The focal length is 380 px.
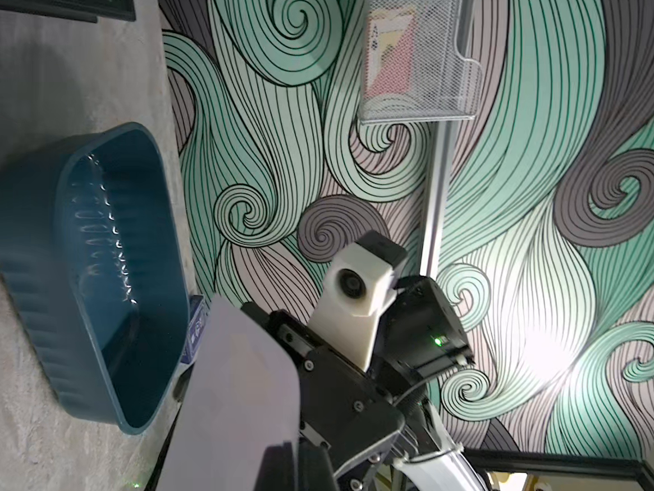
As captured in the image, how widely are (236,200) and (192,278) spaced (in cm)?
15.1

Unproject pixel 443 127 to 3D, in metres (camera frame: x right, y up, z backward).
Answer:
(0.172, 0.167, -0.590)

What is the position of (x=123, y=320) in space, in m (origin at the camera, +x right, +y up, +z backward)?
(-0.221, -0.076, -0.389)

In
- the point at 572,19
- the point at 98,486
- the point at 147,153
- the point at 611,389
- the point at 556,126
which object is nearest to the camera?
the point at 147,153

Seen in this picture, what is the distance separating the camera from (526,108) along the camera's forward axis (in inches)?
24.06

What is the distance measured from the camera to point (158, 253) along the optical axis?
1.274 feet

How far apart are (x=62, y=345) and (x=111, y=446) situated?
18.9 centimetres

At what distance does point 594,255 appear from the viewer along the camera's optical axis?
0.706m

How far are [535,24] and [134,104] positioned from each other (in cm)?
55.9

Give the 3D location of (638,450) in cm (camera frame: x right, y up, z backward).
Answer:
(67.4, -41.9, -88.9)

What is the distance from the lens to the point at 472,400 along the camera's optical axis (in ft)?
2.743

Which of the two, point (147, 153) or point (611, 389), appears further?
point (611, 389)

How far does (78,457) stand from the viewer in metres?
0.335

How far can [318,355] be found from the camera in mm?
262

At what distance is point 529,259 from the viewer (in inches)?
27.93

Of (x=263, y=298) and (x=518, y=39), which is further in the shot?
(x=263, y=298)

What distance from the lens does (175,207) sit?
0.550 m

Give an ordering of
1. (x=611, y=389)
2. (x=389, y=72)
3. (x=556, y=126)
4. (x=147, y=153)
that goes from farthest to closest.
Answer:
(x=611, y=389) > (x=556, y=126) > (x=389, y=72) > (x=147, y=153)

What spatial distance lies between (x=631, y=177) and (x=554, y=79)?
0.670 feet

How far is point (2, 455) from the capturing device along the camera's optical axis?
0.824ft

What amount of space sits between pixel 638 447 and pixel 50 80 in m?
1.205

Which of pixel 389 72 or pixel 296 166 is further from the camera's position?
pixel 296 166

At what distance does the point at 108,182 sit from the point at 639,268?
84.7 centimetres
